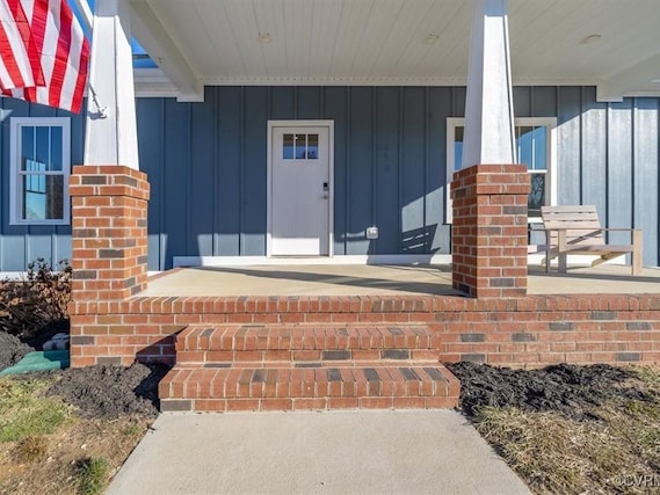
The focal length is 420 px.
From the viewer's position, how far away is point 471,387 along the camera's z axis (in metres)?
2.52

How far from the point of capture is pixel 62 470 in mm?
1716

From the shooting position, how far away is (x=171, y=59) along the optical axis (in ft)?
14.5

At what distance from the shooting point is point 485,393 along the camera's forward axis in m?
2.44

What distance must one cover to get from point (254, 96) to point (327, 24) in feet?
5.82

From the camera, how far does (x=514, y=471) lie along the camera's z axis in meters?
1.76

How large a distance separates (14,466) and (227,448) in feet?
2.96

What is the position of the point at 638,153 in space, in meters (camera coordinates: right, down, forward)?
(4.21, -1.28, 5.85)

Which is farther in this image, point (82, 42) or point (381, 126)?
point (381, 126)

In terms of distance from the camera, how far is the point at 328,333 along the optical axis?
266 centimetres

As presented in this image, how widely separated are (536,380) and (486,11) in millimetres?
2571

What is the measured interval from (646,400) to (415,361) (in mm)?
1289

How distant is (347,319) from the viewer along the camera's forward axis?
9.40 ft

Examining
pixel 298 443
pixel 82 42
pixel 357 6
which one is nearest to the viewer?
pixel 298 443

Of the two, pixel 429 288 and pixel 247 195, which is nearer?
pixel 429 288

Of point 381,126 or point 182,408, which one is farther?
point 381,126

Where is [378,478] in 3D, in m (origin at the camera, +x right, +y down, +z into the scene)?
(0.20, 0.94, 1.71)

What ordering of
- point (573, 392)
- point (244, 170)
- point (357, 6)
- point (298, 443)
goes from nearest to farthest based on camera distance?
point (298, 443) → point (573, 392) → point (357, 6) → point (244, 170)

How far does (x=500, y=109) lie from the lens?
301 cm

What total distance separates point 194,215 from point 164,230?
18.0 inches

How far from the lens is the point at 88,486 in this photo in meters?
1.61

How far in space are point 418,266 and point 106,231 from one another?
3748 millimetres

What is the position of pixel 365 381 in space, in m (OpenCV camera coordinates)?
(0.20, 0.74, 2.30)
